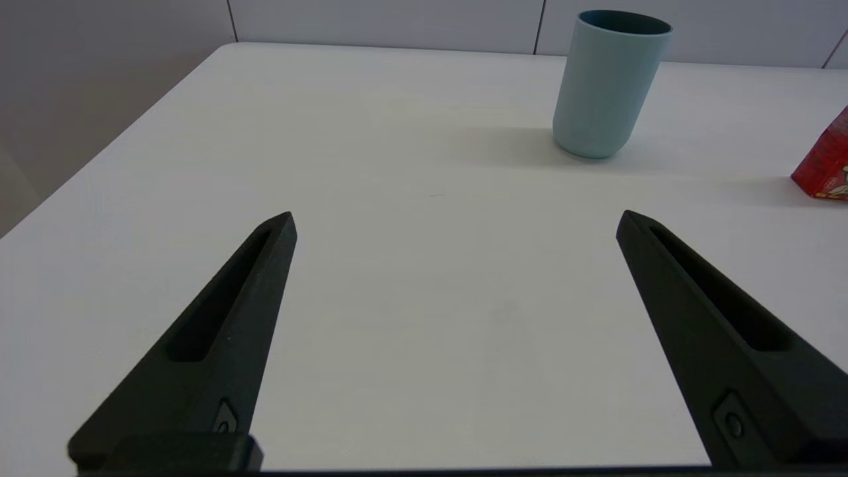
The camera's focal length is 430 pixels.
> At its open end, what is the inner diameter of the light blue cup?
6.8 cm
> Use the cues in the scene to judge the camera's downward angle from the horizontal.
41°
